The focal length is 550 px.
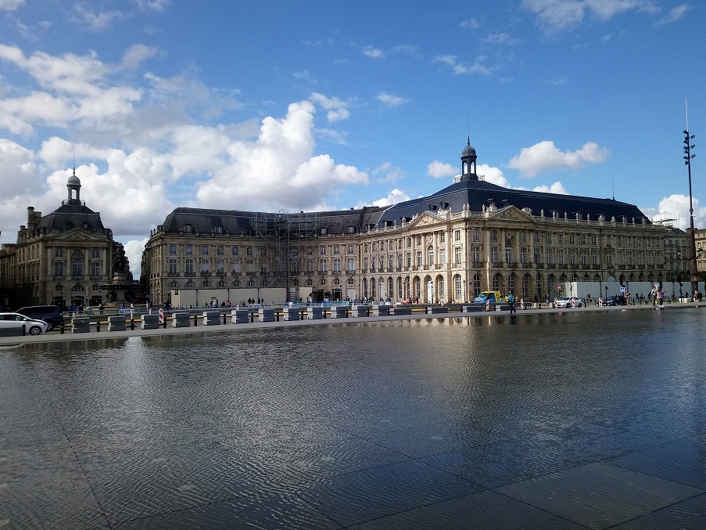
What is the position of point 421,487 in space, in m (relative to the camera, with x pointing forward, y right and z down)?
(5.99, 0.74, 2.41)

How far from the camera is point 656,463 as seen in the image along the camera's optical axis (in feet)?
21.5

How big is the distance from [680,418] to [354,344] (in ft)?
46.8

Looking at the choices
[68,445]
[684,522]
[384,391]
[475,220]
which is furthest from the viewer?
[475,220]

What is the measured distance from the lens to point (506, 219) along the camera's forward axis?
79330 millimetres

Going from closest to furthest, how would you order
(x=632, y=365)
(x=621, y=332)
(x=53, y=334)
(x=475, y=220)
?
(x=632, y=365), (x=621, y=332), (x=53, y=334), (x=475, y=220)

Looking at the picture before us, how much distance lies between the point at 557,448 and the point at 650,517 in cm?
216

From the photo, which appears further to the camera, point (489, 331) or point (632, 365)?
point (489, 331)

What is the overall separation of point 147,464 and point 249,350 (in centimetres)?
1348

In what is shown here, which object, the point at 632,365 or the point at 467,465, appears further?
the point at 632,365

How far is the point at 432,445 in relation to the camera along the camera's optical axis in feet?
24.7

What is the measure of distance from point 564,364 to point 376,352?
6149 millimetres

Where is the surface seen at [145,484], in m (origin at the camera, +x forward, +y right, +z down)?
(6.29, -2.34, 2.47)

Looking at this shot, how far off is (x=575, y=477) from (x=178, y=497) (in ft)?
14.2

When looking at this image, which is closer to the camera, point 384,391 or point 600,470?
point 600,470

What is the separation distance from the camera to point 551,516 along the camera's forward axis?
5169 millimetres

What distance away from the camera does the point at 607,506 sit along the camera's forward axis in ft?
17.8

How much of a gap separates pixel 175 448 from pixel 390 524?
3828 millimetres

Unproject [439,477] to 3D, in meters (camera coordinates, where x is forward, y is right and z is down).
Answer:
(6.27, 0.99, 2.41)

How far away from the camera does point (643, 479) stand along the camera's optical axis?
6064 millimetres

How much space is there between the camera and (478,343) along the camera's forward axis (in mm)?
21152

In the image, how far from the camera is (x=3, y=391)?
1246cm

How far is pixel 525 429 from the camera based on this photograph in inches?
324
